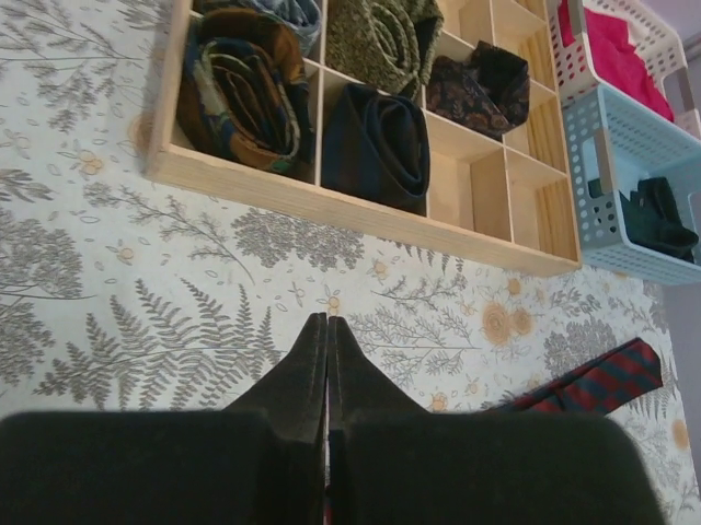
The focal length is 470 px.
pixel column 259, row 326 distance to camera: 35.0 centimeters
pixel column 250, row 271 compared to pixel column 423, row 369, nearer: pixel column 250, row 271
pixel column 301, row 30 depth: 35.7 centimeters
